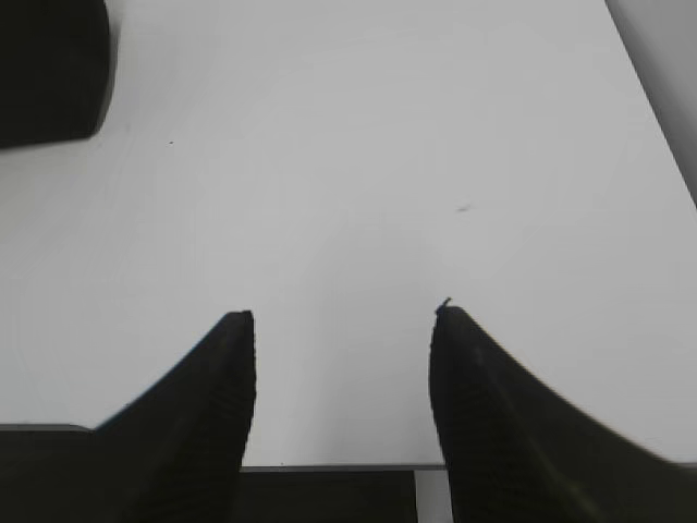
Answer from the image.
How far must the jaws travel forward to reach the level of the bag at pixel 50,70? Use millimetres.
299
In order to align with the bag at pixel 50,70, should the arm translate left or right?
left
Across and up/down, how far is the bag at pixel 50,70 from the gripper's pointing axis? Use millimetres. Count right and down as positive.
(-201, -27)
